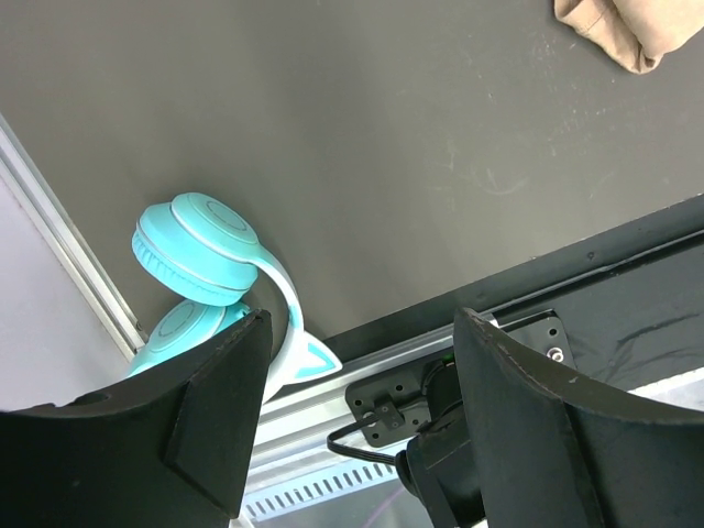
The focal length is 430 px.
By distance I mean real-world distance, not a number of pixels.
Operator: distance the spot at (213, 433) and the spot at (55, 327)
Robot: 37.1 centimeters
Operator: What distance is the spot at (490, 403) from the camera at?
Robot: 10.6 centimeters
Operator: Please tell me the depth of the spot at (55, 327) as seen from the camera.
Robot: 38.0 centimeters
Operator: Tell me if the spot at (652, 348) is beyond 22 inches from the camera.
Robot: no
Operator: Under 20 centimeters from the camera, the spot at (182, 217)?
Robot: no
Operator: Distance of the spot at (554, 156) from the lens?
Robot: 32.6 centimeters
